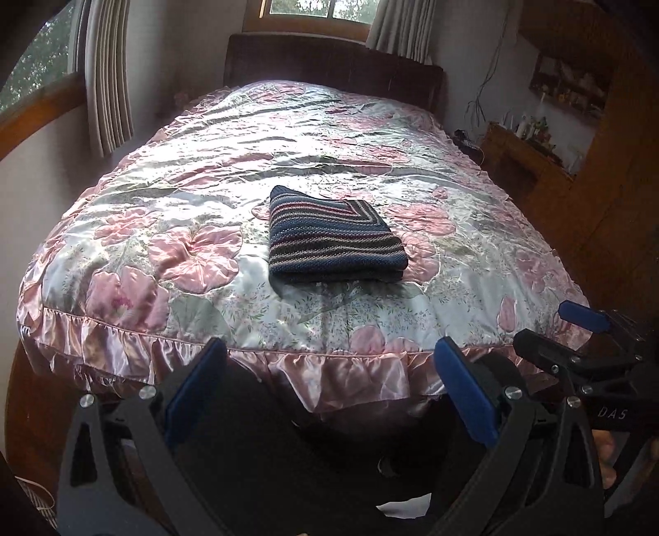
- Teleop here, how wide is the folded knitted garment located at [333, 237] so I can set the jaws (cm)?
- 26.2cm
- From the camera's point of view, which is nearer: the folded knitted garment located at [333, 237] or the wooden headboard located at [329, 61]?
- the folded knitted garment
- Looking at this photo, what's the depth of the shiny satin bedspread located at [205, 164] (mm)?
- 721mm
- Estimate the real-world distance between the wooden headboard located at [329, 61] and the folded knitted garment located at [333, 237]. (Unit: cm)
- 190.2cm
